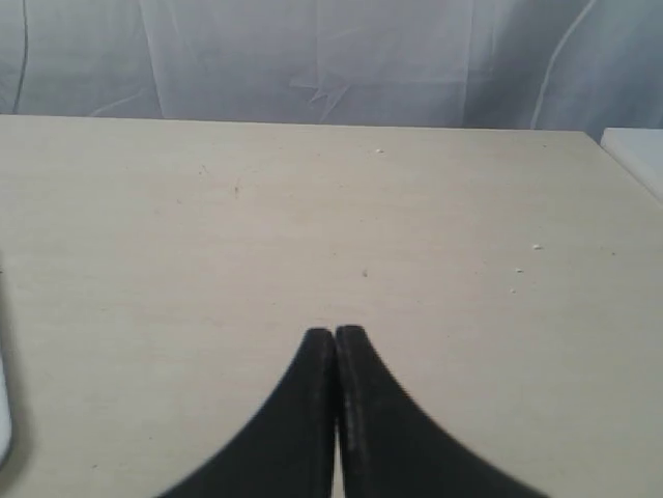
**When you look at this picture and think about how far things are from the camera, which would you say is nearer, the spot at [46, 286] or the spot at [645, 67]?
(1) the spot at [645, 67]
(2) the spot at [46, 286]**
2

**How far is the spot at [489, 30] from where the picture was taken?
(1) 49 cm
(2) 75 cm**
2

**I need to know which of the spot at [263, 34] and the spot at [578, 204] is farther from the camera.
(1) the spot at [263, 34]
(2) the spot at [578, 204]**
1

